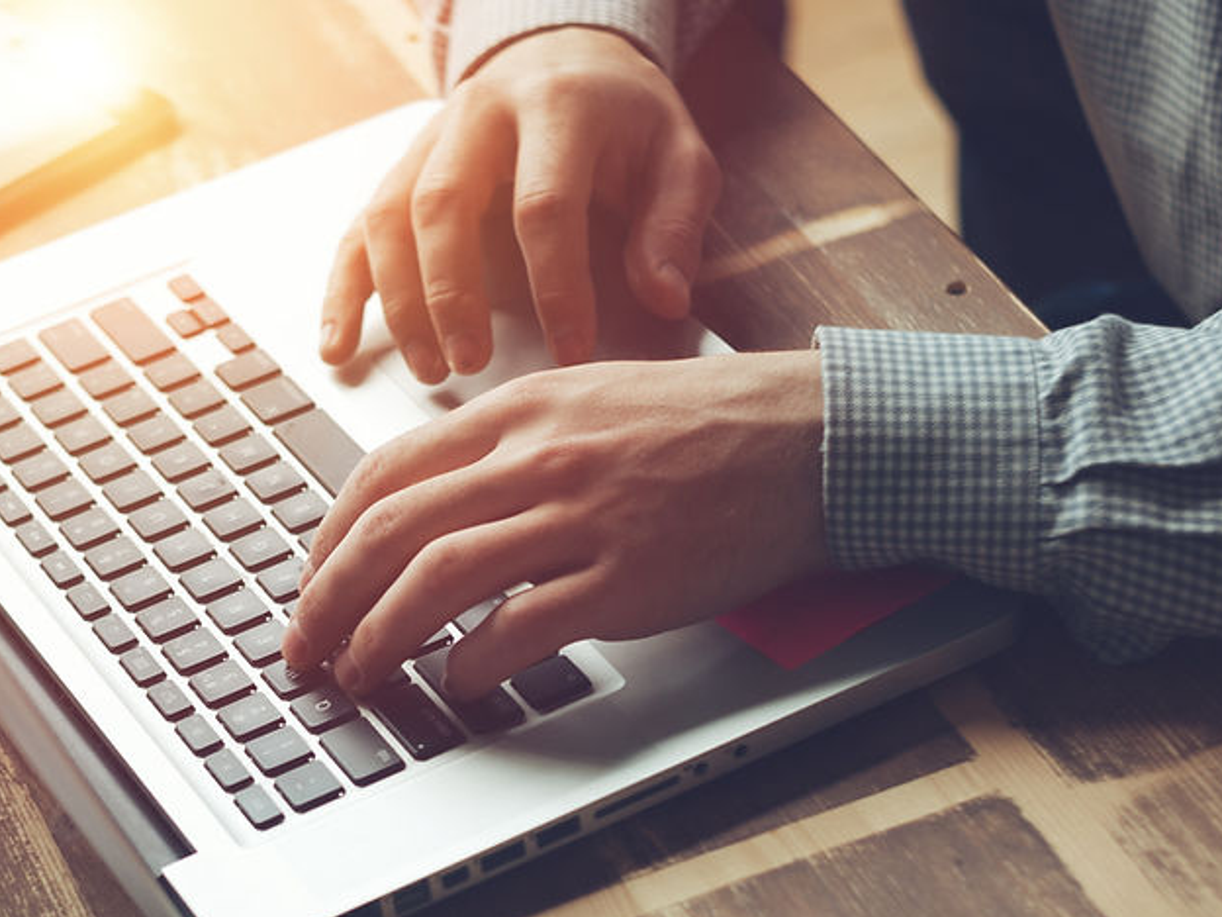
Query: gripper aperture needed for the plaid shirt cuff near (x=933, y=451) in centimetres? Round it. Say it as you would aloud.
Result: eight centimetres
Query: Measure the laptop keyboard near (x=196, y=539) to the plaid shirt cuff near (x=933, y=451), straight line. (in centimetres) Round it. Say it as you would aloud.
Result: twenty-two centimetres
